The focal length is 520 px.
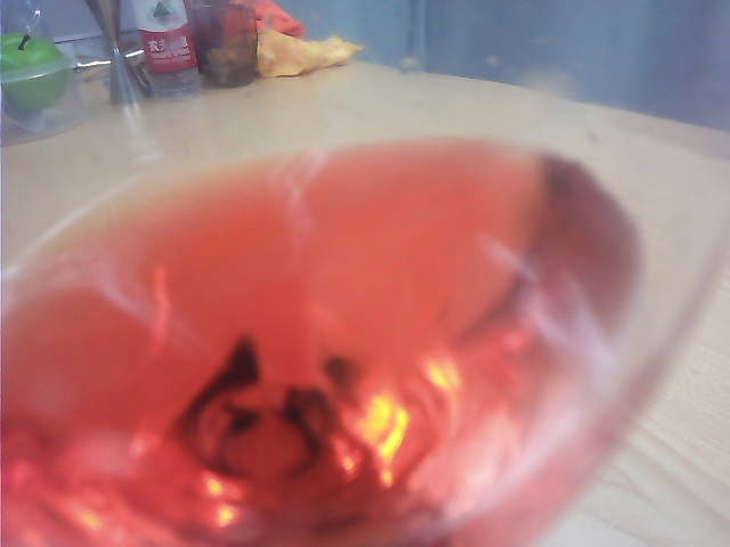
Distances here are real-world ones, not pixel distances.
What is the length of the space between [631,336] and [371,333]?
4.59 inches

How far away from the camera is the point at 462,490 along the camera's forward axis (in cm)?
17.1

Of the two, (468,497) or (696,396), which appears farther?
(696,396)

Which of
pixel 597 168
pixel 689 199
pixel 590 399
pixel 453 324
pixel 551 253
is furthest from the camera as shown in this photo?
pixel 597 168

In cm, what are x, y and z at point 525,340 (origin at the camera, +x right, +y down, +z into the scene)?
(7.0, 3.1, 23.6)

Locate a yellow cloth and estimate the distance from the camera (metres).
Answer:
[302,51], 0.813 metres

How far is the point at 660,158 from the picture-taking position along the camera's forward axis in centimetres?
42.3

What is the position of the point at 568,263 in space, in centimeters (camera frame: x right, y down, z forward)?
(11.0, -0.5, 29.1)

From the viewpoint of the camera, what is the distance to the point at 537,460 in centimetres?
18.1

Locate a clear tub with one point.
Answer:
(29,58)

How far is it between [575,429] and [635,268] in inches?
5.08

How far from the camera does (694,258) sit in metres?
0.290

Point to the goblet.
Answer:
[343,343]

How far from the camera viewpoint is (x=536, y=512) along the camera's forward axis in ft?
0.544

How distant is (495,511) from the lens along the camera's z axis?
0.165m

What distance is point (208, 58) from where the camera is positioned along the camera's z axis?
2.334ft

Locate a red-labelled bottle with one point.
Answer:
(172, 39)

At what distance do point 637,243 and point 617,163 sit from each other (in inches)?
5.47

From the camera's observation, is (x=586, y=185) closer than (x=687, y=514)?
No

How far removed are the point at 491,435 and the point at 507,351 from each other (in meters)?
0.048

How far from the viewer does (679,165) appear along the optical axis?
0.406 meters
